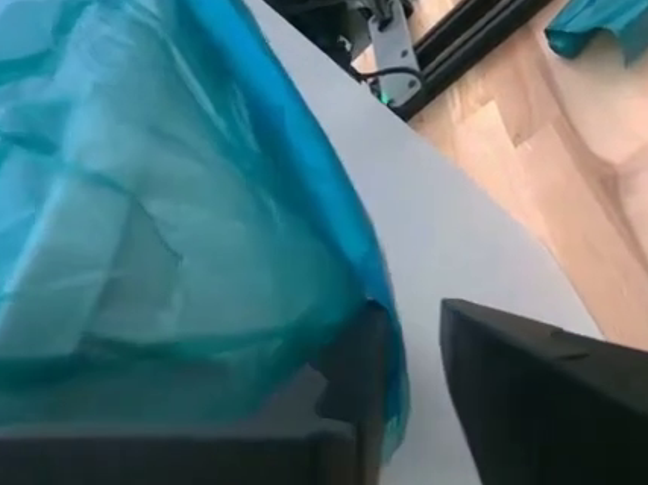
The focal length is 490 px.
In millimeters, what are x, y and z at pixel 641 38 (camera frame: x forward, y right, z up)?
(318, 219, 141)

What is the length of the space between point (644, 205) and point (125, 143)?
0.30m

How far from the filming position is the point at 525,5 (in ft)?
1.38

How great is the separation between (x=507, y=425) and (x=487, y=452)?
0.01 meters

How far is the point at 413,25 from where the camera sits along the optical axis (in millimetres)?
578

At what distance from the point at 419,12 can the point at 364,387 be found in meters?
0.60

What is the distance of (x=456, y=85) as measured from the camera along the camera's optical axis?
1.559 ft

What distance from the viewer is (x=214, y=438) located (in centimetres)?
3.6

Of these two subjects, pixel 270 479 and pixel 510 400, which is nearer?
pixel 270 479

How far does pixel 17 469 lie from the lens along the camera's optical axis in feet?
0.12

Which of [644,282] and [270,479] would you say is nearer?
[270,479]

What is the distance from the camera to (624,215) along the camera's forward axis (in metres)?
0.29

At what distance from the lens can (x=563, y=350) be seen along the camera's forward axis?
0.07 m

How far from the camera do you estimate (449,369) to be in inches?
3.83

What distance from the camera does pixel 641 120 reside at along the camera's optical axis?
1.014 feet

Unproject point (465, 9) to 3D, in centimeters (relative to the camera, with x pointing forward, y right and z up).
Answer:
(47.7, 14.2, 23.4)

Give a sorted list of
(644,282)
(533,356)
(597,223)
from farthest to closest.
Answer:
(597,223)
(644,282)
(533,356)

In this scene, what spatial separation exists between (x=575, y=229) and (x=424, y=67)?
270mm

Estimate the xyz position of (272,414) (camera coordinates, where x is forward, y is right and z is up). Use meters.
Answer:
(0.059, -0.006, -0.020)

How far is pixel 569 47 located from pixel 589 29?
0.111 feet

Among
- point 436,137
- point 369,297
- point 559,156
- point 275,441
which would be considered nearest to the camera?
point 275,441

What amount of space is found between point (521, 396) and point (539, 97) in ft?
1.24

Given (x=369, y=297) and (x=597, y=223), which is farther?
(x=597, y=223)
